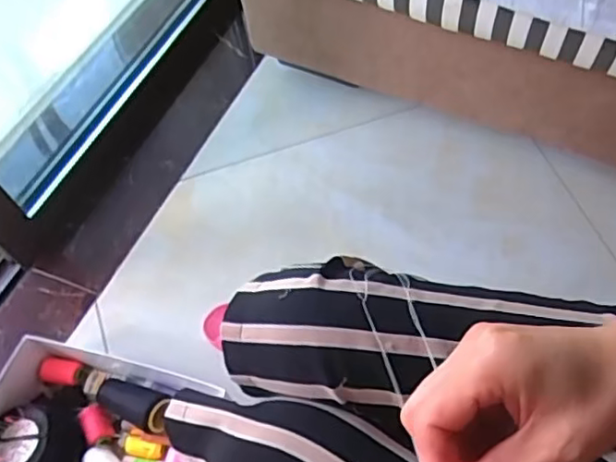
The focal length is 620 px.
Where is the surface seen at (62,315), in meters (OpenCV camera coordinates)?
(-0.364, 0.129, 1.007)

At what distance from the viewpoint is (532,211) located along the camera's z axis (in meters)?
1.02

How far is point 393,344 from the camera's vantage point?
1.306 ft

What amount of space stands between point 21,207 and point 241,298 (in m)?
0.73

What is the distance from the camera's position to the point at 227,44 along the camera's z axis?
4.380 ft

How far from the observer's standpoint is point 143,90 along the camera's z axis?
1.26 meters

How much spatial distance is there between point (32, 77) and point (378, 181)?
94.3 cm

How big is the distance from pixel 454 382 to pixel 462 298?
18.3 cm

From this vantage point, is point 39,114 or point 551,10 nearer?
point 551,10

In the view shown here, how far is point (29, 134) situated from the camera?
117.5cm

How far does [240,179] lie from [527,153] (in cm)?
51.4

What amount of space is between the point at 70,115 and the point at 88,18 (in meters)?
0.45

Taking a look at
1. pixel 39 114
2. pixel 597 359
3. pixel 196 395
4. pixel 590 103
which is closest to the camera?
pixel 597 359

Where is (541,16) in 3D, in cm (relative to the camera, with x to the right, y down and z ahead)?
(31.9, -29.3, 80.2)

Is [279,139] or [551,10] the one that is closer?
[551,10]

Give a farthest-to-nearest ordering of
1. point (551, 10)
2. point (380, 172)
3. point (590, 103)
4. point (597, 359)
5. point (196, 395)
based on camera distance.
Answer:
point (380, 172) → point (590, 103) → point (551, 10) → point (196, 395) → point (597, 359)

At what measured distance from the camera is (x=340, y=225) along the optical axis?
1.09m

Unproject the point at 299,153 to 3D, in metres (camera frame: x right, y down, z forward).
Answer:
(-0.008, -0.142, 1.146)

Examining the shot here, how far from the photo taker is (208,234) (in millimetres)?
1075

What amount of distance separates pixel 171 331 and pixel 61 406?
0.17 metres

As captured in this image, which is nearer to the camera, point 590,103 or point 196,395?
point 196,395

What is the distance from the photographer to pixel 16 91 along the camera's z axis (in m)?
1.58

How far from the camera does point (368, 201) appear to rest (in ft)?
3.60
